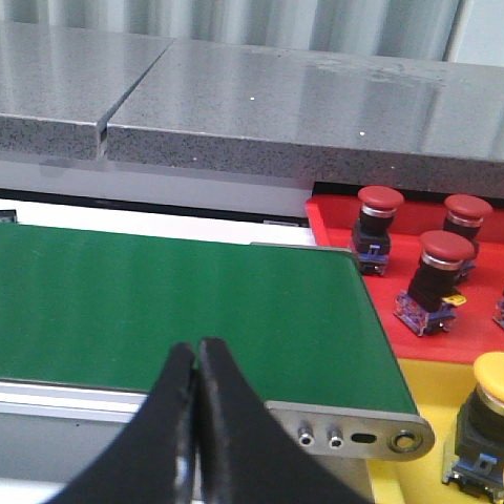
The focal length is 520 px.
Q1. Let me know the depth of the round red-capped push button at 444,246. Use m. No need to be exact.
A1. roughly 0.38 metres

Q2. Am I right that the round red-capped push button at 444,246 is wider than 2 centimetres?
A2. yes

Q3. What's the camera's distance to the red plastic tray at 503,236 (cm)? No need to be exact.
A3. roughly 54 centimetres

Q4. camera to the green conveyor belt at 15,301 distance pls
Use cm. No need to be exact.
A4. roughly 30 centimetres

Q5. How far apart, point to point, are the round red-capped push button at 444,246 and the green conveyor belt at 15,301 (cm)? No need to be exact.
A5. roughly 29 centimetres

